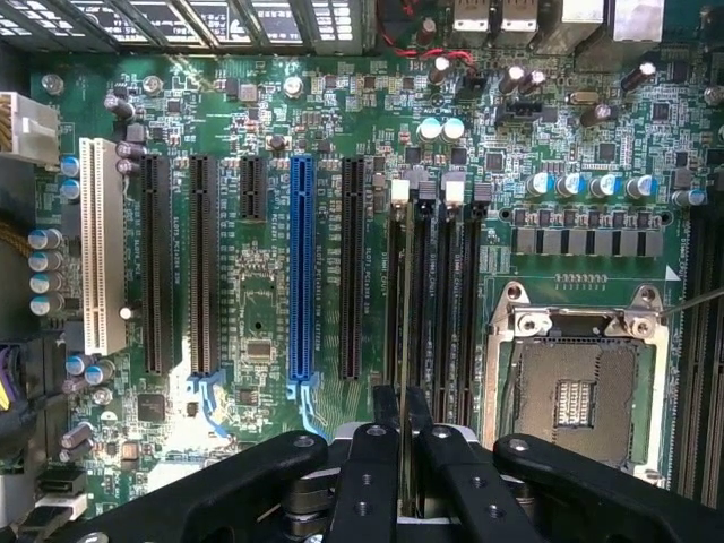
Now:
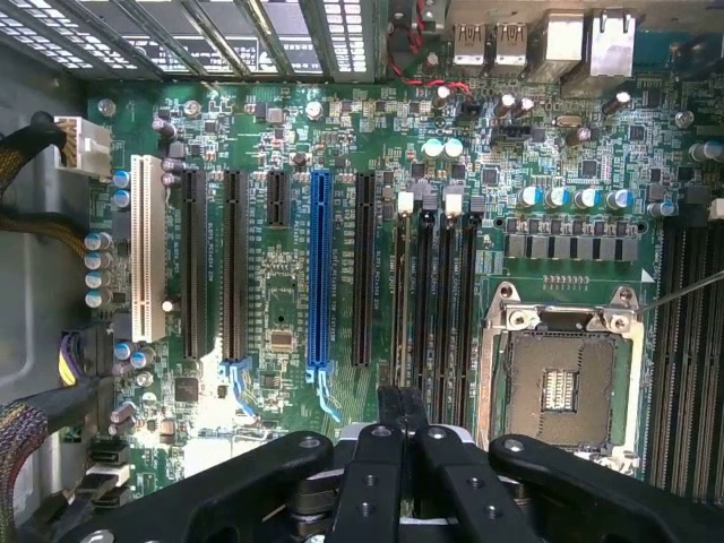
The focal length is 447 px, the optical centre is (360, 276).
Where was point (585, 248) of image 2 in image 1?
[603, 242]
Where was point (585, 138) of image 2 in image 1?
[604, 117]
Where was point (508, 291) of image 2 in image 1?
[516, 292]
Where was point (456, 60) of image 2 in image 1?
[456, 26]
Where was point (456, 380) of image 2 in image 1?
[458, 393]
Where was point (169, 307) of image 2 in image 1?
[127, 314]
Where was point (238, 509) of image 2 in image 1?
on the gripper
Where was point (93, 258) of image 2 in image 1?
[38, 258]
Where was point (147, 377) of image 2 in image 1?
[106, 394]
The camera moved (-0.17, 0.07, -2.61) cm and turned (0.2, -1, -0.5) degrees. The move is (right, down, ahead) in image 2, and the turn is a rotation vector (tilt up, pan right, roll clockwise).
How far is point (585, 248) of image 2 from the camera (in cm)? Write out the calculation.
In image 1: (603, 242)
Lens distortion: small
With the camera's turn undone = (603, 242) rotated by (-0.2, 1, 0.5) degrees = (613, 245)
Parallax in x = 613 - 585 = 28 px
Pixels from centre = 613 - 360 = 253 px
Depth = (focal length * move right - pixels from centre * move ahead) / parallax = (447 * (-0.17) - 253 * (-2.61)) / 28 = (-75.99 - (-660.33)) / 28 = 584.34 / 28 = 20.9 cm
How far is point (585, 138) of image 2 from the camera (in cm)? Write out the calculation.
In image 1: (604, 117)
Lens distortion: small
With the camera's turn undone = (604, 117) rotated by (-0.2, 1, 0.5) degrees = (615, 119)
Parallax in x = 615 - 585 = 30 px
Pixels from centre = 615 - 360 = 255 px
Depth = (focal length * move right - pixels from centre * move ahead) / parallax = (447 * (-0.17) - 255 * (-2.61)) / 30 = (-75.99 - (-665.55)) / 30 = 589.56 / 30 = 19.7 cm
